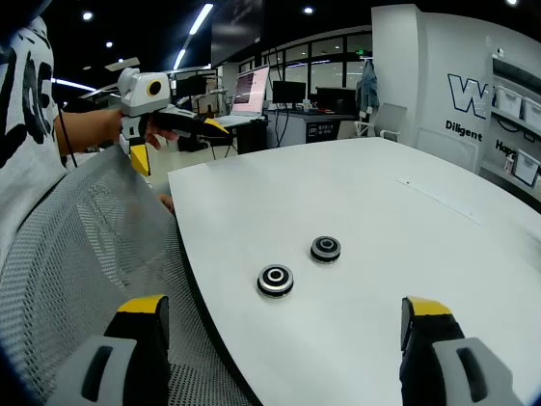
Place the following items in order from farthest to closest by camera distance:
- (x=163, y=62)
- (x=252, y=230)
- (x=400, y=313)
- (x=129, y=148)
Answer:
(x=163, y=62) → (x=252, y=230) → (x=129, y=148) → (x=400, y=313)

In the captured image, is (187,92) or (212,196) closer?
(212,196)

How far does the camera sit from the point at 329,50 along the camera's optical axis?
9.798ft

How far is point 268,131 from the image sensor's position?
2.522 m

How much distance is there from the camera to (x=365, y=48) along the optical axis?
7.958 ft

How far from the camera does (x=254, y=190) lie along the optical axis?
47.8 cm

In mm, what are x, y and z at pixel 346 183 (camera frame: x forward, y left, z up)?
(505, -198, 51)

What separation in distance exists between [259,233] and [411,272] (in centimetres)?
25.2

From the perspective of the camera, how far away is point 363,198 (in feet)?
1.424

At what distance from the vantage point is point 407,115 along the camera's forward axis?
1786 mm

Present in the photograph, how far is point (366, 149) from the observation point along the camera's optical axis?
0.817m

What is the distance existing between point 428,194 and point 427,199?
3.9 cm

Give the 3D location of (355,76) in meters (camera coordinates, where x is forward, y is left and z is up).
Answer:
(2.833, -1.450, 2.204)

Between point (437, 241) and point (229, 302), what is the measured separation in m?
0.371

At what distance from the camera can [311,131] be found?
6.935ft

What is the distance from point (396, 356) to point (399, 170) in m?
0.626

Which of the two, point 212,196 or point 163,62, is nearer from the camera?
point 212,196

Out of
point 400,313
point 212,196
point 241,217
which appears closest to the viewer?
point 400,313

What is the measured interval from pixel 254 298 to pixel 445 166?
3.317 ft

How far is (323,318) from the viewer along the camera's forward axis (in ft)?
0.650

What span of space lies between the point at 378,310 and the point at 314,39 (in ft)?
14.488

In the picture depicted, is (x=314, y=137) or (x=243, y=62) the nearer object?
(x=314, y=137)

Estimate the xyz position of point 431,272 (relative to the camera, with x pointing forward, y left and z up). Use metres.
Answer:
(0.229, -0.247, -0.107)
